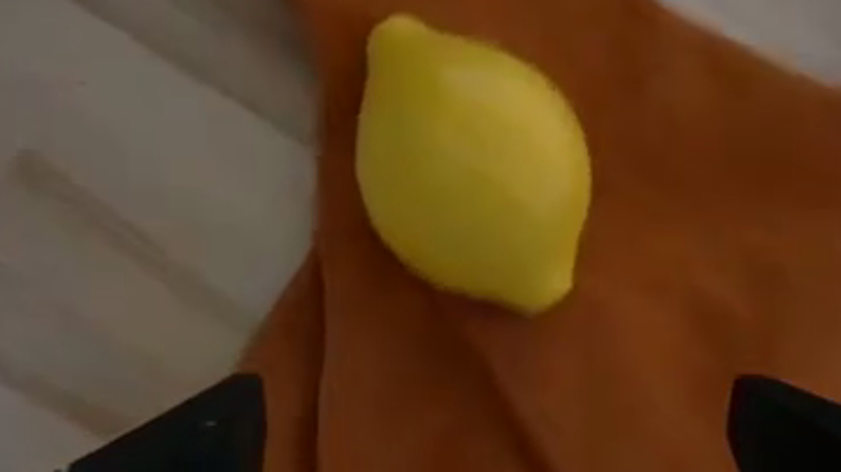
Operator: pointing at the yellow lemon located at (472,161): required horizontal and vertical move
Answer in meters.
Robot: The offset is 0.00 meters to the left and 0.03 meters up.
Operator: Does the TCP fall short of the yellow lemon located at (472,161) after 0.018 meters along its heading? Reply YES or NO.
Robot: YES
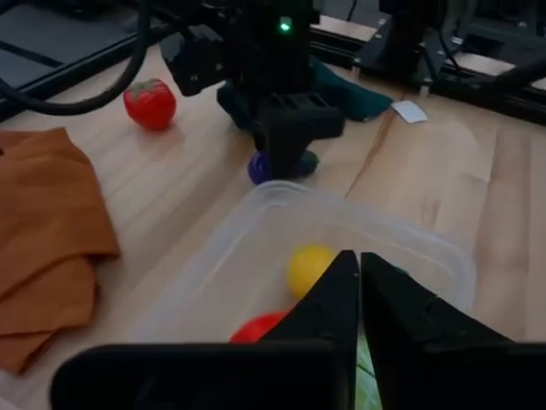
Operator: pointing at the red strawberry located at (150,103): required horizontal and vertical move
Answer in meters.
Robot: The offset is 0.20 meters to the left and 0.03 meters up.
Operator: Does the TCP fall short of the purple eggplant located at (259,169) after 0.2 meters along its heading? Reply YES or NO.
Robot: YES
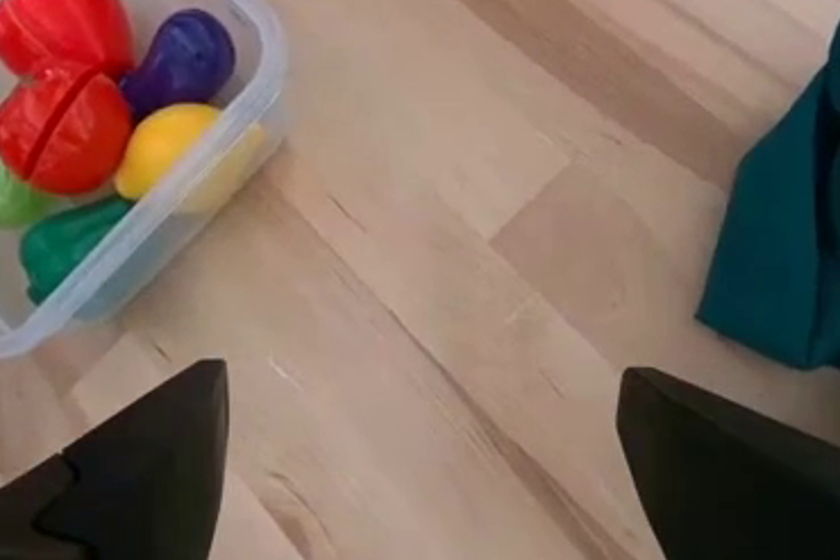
Operator: pointing at the purple toy located at (180,60): required horizontal and vertical move
Answer in meters.
Robot: The offset is 0.08 meters to the left and 0.03 meters up.
Operator: Does the TCP fall short of the purple toy located at (180,60) after 0.4 meters along its heading? Reply YES or NO.
Robot: NO
